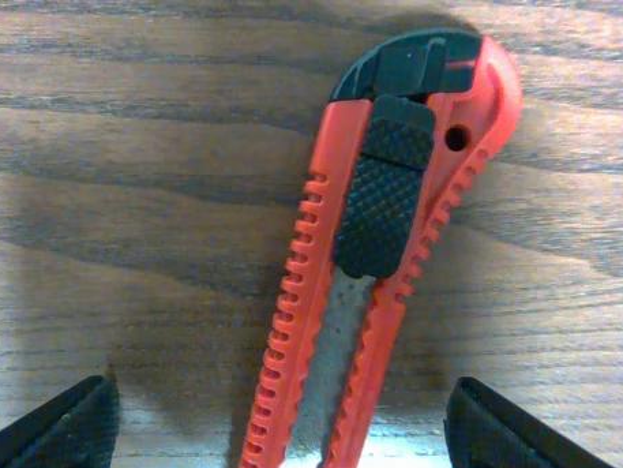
<question>Across and up/down, how far is the orange-red box cutter at (441, 72) from where the TCP is pointing?</question>
<answer>The offset is 3.2 cm right and 6.5 cm up.</answer>
<question>How much approach distance remains between the fingertips and the orange-red box cutter at (441, 72)?</question>
<answer>Approx. 2.0 cm.</answer>
